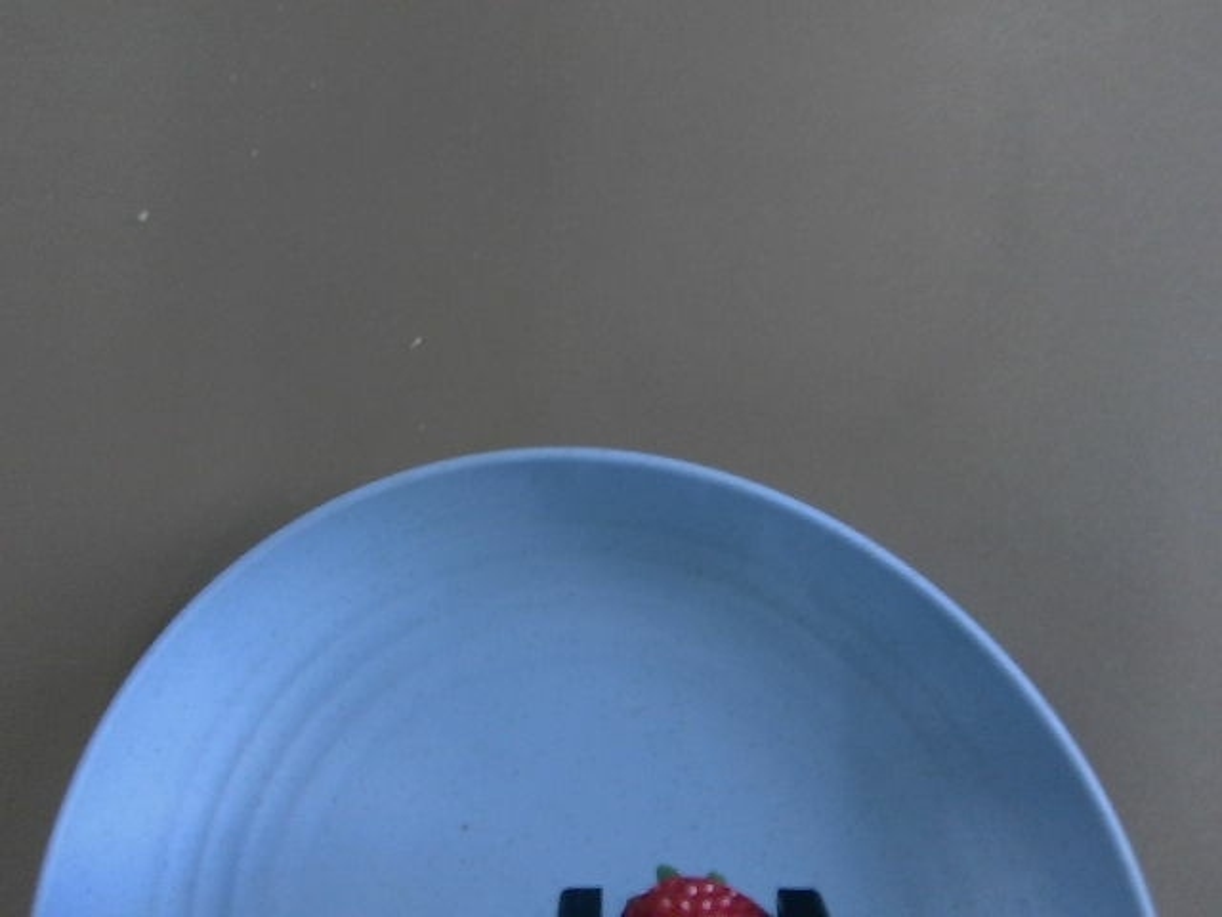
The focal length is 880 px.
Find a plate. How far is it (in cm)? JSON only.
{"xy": [503, 679], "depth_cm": 20.4}
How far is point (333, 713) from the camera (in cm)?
20.5
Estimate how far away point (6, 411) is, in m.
0.237
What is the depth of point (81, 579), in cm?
22.6
